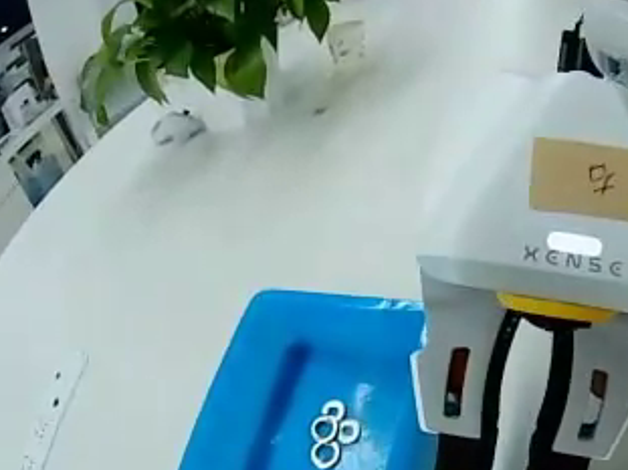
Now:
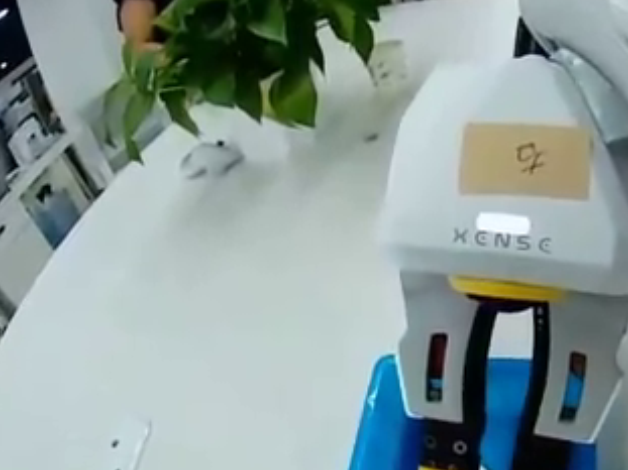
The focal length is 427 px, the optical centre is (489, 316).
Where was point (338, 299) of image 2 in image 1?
[255, 253]
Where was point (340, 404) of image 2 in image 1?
hidden
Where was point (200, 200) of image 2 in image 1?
[164, 166]
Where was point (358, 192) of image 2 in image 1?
[295, 160]
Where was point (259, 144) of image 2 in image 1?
[220, 114]
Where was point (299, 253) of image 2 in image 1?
[233, 212]
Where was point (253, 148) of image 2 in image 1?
[214, 118]
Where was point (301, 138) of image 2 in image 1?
[257, 110]
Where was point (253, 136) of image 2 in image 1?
[215, 107]
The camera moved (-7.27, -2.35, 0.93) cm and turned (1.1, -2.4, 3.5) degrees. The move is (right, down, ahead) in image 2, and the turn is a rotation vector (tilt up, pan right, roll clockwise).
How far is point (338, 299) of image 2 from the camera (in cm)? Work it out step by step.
In image 1: (255, 253)
Lens distortion: too large to triangulate
Depth ≈ 33.9 cm
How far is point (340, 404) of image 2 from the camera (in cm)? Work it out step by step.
In image 1: hidden, so can't triangulate
Depth ≈ 27.8 cm
